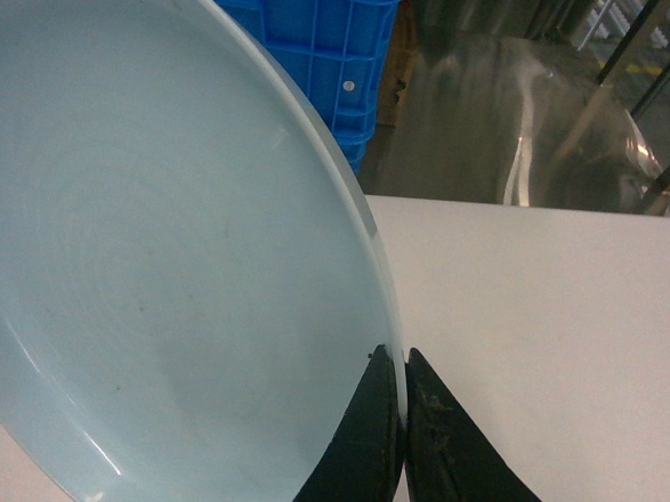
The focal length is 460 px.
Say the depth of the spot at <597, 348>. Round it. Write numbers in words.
Sixteen inches.
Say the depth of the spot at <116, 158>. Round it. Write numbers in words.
Five inches.
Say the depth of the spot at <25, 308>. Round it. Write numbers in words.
Seven inches.
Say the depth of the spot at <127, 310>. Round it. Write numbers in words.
Six inches.
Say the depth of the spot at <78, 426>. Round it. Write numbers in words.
Seven inches.
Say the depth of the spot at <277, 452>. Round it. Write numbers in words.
Five inches.
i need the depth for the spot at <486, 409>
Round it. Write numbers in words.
Fourteen inches.
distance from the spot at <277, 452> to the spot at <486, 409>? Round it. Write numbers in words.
Eleven inches.
